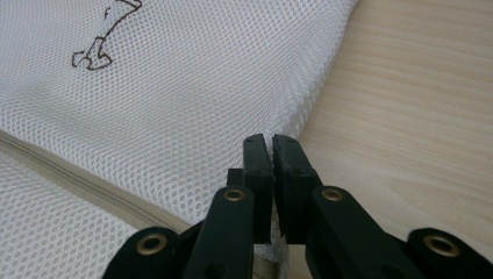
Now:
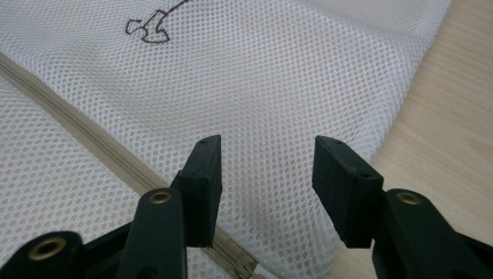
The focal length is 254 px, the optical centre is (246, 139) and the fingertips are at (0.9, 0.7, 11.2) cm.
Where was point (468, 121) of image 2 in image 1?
[388, 154]
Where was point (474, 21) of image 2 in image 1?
[388, 18]
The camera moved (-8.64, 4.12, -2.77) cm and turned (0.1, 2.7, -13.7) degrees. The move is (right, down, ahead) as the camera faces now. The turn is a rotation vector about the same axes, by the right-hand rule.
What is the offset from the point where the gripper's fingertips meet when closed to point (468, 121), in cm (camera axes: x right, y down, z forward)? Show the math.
In image 1: (388, 154)
Lens distortion: small
Without the rotation = (388, 154) rotated by (-0.1, -2.7, 13.7) degrees = (365, 185)
Disparity in x = 365 - 468 = -103 px
Pixels from centre = 365 - 246 = 119 px
Depth = (focal length * move right - pixels from centre * move ahead) / disparity = (254 * (-8.64) - 119 * (-2.77)) / (-103) = (-2194.56 - (-329.63)) / (-103) = -1864.93 / (-103) = 18.1 cm
Right of the camera ~ 16.0 cm
Down from the camera ~ -1.3 cm
Offset = (right, down, depth) - fingertips = (16.0, -1.3, 18.1) - (0.9, 0.7, 11.2) = (15.1, -2.0, 6.9) cm
Would the fingertips close on that exact spot? no
